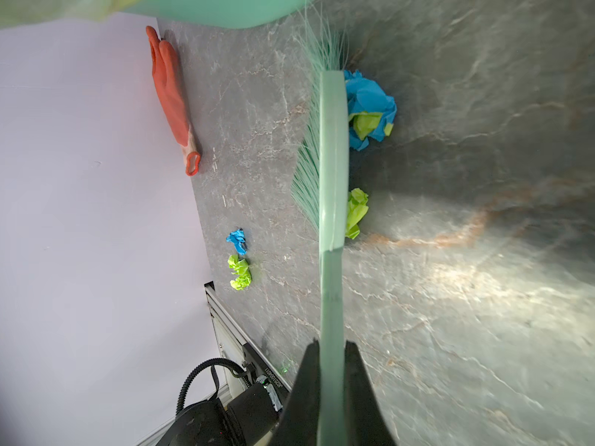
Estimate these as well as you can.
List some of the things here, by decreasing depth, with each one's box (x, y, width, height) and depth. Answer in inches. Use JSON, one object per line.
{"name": "orange rubber glove", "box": [146, 26, 55, 150], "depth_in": 14.9}
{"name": "green crumpled paper", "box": [228, 255, 23, 36], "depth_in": 13.8}
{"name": "blue crumpled paper", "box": [226, 229, 21, 27], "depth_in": 13.7}
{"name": "green crumpled paper", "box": [353, 112, 30, 29], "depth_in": 5.0}
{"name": "blue crumpled paper", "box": [344, 70, 53, 81], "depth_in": 4.8}

